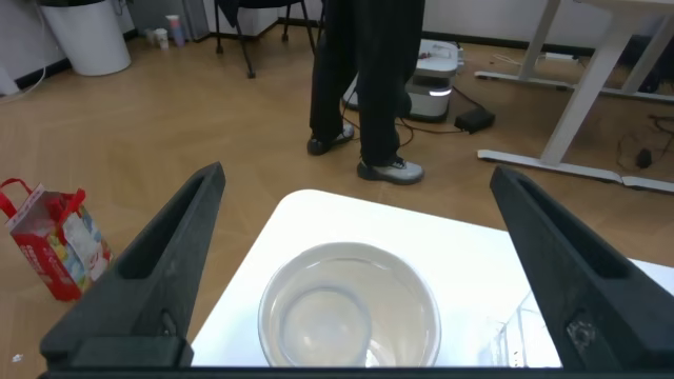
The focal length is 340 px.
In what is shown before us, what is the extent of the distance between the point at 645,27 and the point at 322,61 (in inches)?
98.46

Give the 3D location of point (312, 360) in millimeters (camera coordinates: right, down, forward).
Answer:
(-7, 67, 132)

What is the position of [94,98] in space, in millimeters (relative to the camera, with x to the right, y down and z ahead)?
(-1379, -523, 1960)

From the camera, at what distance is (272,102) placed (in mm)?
1941

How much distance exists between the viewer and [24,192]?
1.340 m

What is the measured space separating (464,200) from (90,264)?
130.5 centimetres

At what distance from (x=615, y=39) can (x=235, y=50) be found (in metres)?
2.254

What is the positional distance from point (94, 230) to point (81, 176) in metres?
0.581

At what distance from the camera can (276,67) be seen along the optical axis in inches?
90.55

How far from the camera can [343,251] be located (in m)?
0.169

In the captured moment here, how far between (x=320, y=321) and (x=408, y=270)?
0.046 metres

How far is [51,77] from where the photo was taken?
7.072 feet

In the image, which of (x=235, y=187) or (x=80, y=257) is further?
(x=235, y=187)

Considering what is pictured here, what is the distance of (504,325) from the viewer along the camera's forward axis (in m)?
0.226

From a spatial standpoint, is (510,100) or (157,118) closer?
(157,118)

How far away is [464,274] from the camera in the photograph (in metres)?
0.264

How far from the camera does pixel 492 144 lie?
1.654 m

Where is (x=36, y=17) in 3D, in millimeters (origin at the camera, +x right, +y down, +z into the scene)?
(-1754, -1017, 2006)

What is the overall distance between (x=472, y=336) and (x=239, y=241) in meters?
1.050

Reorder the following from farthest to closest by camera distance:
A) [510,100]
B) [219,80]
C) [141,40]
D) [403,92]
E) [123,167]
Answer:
[141,40], [219,80], [510,100], [123,167], [403,92]

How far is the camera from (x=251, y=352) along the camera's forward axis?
0.715 feet

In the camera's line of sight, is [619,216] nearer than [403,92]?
No

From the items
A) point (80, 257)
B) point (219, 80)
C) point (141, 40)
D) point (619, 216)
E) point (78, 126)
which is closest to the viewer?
point (80, 257)
